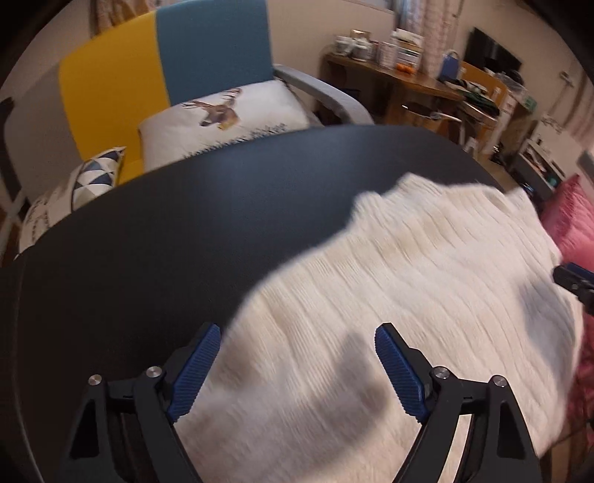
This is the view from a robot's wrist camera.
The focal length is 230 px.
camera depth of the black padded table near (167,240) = 19.8 centimeters
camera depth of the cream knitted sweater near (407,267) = 18.2 centimeters
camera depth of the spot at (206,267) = 18.4 centimeters
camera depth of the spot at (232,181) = 24.1 centimeters
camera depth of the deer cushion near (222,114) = 47.5 centimeters
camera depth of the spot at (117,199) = 23.3 centimeters
